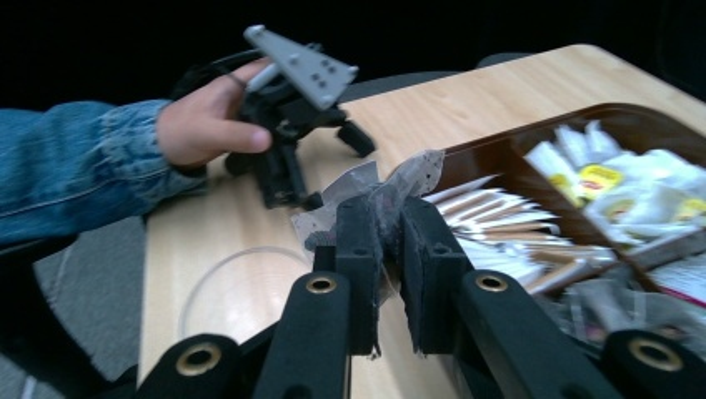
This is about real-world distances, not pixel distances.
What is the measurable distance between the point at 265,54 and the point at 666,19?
4.916 ft

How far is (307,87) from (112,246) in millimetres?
1192

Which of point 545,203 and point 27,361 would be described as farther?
point 27,361

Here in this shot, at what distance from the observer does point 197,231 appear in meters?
0.33

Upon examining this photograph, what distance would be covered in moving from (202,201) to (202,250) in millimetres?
59

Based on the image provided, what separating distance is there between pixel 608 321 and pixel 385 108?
1.036ft

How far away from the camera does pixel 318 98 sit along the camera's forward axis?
260mm

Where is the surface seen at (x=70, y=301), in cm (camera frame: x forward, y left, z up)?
(103.7, 81.3, -29.7)

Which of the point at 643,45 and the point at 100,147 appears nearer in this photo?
the point at 100,147

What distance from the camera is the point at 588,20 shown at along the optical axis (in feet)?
4.29

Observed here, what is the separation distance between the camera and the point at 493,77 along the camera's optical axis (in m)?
0.47

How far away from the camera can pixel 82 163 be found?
0.939ft

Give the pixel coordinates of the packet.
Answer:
(378, 188)

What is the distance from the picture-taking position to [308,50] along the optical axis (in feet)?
0.89

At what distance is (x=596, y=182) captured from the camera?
0.906 ft

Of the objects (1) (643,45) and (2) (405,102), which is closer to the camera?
(2) (405,102)

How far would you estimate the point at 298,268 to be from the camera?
0.30 meters

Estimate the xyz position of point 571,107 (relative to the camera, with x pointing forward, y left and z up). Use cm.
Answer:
(41.5, -25.3, 10.6)
